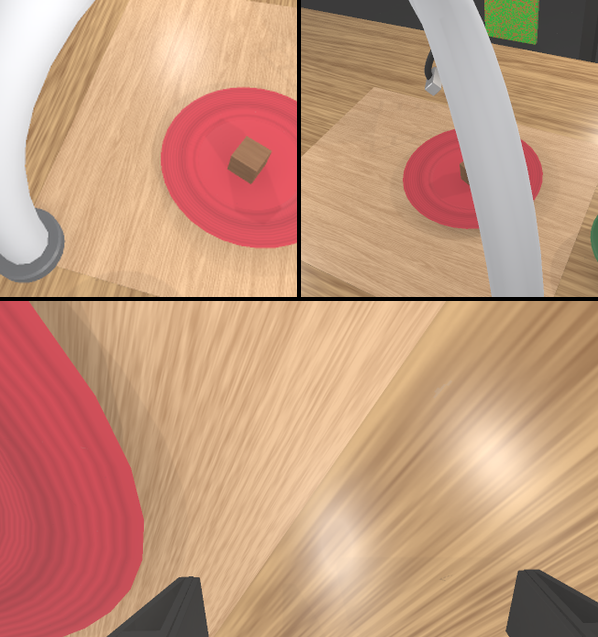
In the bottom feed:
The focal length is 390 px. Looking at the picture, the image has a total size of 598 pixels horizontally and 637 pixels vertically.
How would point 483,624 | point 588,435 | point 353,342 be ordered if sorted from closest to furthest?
point 353,342
point 588,435
point 483,624

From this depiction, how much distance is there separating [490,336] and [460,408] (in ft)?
0.067

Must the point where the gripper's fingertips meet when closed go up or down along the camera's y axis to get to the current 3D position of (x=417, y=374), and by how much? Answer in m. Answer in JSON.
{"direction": "up", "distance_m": 0.054}

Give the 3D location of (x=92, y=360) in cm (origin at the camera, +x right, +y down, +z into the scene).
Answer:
(-5.0, -2.6, 9.4)

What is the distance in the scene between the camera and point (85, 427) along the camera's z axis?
9.0cm

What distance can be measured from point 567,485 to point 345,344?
92mm

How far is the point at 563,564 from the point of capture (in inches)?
6.29

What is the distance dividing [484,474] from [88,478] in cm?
11.7

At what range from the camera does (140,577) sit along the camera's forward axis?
16.3cm

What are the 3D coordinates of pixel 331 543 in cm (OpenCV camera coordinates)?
(1.2, 2.8, 14.8)

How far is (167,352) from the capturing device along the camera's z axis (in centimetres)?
9.2

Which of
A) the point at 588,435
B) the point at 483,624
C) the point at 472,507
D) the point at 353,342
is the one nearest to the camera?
the point at 353,342

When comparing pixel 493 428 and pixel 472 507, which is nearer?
pixel 493 428

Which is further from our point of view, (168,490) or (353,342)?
(168,490)

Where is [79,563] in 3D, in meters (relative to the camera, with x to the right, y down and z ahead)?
(-0.075, 0.032, 0.132)

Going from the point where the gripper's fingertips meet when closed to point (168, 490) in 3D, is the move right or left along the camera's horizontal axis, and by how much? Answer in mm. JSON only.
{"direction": "left", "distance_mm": 55}

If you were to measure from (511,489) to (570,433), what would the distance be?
0.082 ft

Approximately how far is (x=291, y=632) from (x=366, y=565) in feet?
0.232

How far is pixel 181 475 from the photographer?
121 mm

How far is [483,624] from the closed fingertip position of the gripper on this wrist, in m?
0.147

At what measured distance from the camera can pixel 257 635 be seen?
20.6 centimetres

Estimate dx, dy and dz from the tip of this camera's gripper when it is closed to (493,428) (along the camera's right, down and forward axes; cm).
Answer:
(4.3, -4.2, 2.3)

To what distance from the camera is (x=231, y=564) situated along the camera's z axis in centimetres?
15.6

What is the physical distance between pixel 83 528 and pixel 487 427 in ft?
0.407

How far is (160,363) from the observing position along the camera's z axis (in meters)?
0.094

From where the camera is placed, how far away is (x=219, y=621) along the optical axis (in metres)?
0.192
